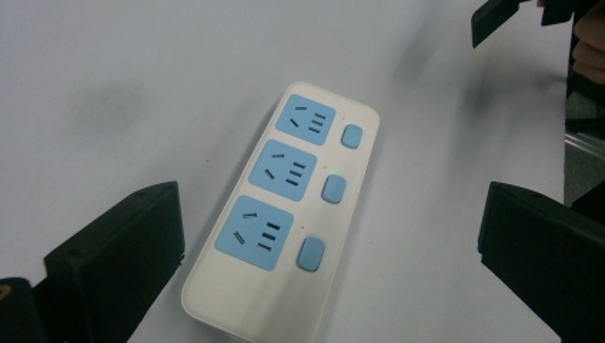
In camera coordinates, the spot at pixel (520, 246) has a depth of 7.4cm.
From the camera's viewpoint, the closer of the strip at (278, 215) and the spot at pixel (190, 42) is the strip at (278, 215).
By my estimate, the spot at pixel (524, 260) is 7.3cm from the camera.
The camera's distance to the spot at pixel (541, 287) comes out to 6.9cm.
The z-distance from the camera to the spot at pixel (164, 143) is 22.2cm.
